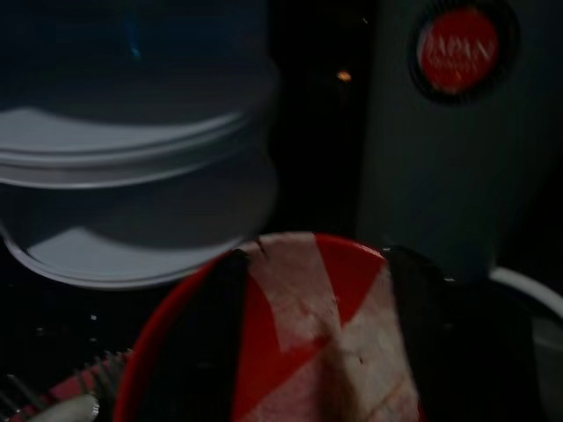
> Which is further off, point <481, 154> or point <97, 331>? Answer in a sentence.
As for point <481, 154> and point <97, 331>, the farther away is point <97, 331>.
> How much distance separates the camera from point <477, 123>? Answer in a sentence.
As far as I can tell, point <477, 123> is 174 mm from the camera.
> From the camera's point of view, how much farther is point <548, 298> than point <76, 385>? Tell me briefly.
The extra depth of point <548, 298> over point <76, 385> is 52 mm.
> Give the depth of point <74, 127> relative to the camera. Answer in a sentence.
The distance between the camera and point <74, 127> comes out to 204 mm.
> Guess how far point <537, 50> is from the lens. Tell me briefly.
The depth of point <537, 50> is 149 mm.
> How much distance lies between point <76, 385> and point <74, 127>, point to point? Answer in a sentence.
The real-world distance between point <76, 385> and point <74, 127> is approximately 144 mm.
